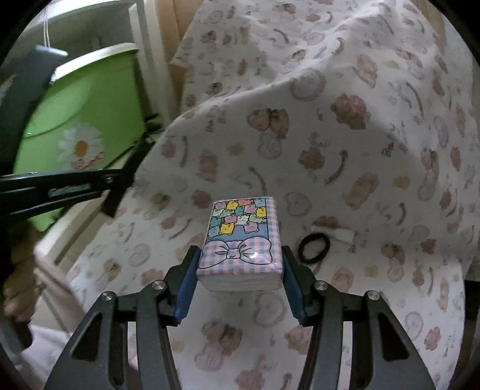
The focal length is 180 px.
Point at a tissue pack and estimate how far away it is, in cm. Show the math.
Position in the image: (241, 240)
Opposite edges: (203, 245), (280, 243)
Size in pixels = √((280 - 203)² + (245 - 243)²) = 77 px
Actual size ≈ 4.8 cm
Distance from the camera = focal length · actual size / size in pixels = 180 · 4.8 / 77 = 11.2 cm
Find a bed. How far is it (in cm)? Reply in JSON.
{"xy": [375, 156], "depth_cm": 12.2}
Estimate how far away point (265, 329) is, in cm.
13.4
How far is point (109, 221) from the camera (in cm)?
25.8
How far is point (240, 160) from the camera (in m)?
0.190
